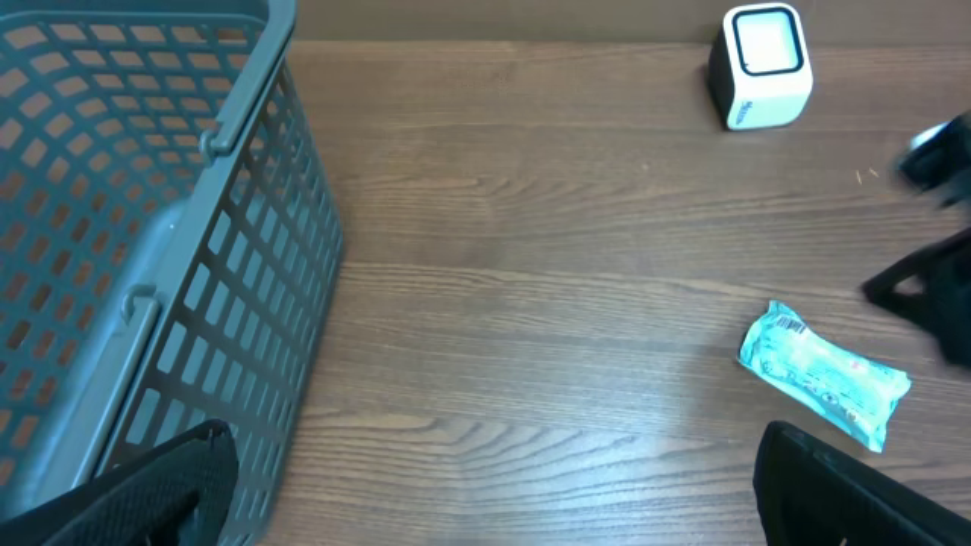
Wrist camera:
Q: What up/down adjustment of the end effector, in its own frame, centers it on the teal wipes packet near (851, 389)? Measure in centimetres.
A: Down 19.1 cm
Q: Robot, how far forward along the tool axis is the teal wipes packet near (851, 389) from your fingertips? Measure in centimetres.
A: 25.1 cm
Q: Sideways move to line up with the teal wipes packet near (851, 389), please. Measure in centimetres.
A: Right 30.2 cm
